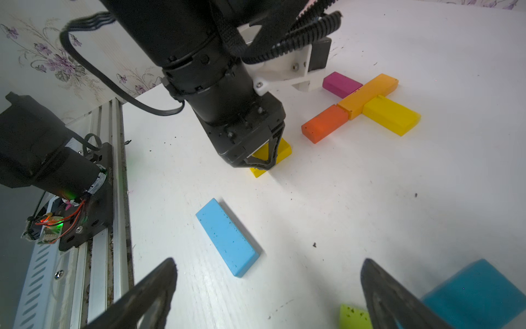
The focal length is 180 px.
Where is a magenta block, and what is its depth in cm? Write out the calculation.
Location: (340, 84)
Endpoints: (336, 95), (346, 76)
Apparent size = √((346 − 336)² + (95 − 76)²) = 21 px
Physical size ≈ 3.4 cm
Depth = focal length × physical size ÷ apparent size = 180 × 3.4 ÷ 21 = 29.1 cm
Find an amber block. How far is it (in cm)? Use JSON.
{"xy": [367, 95], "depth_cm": 26.7}
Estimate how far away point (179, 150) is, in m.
0.32
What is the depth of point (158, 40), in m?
0.11
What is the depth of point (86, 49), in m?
0.44
